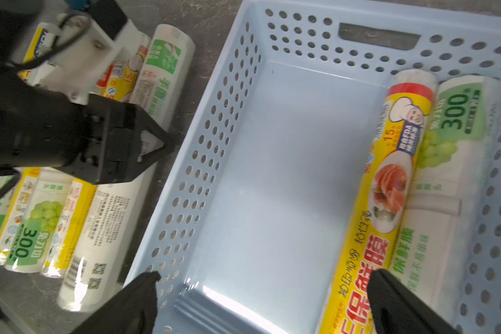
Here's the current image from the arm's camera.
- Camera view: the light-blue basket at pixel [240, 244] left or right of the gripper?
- left
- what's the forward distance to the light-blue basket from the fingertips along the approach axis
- ~4.8 inches
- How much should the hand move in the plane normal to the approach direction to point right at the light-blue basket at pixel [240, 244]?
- left 1.0 inches; down 3.8 inches
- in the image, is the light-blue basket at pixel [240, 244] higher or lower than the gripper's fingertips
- higher
